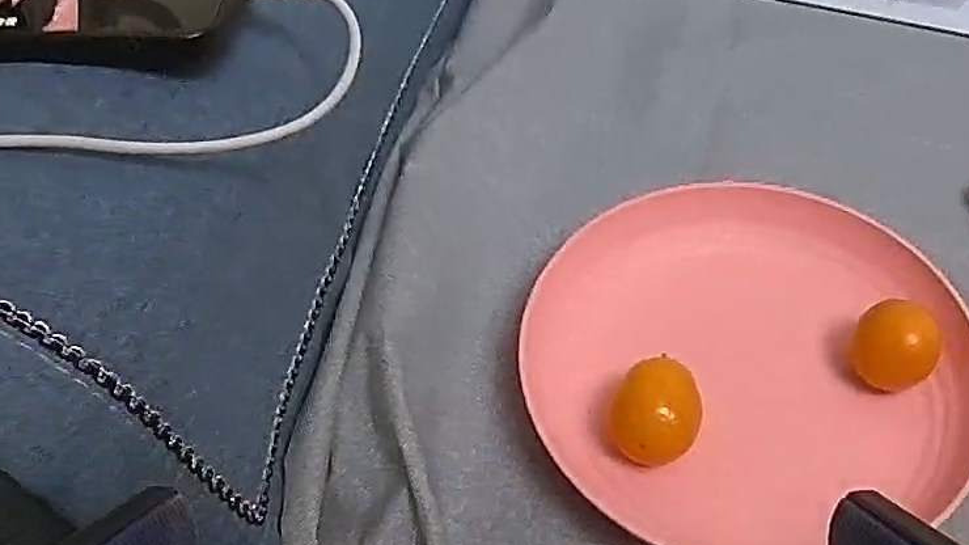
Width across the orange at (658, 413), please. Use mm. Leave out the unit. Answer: 35
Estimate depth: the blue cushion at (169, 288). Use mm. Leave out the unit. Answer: 280
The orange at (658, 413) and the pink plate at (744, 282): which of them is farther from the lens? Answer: pink plate
